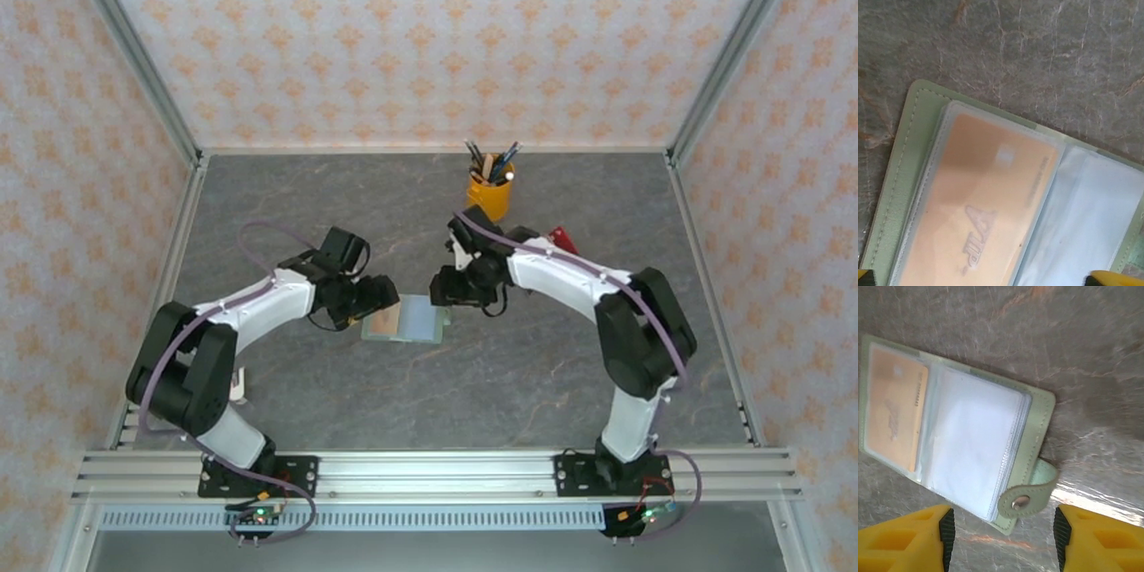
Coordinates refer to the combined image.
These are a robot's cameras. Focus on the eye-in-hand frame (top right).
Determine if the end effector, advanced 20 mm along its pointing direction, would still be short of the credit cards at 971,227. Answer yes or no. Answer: yes
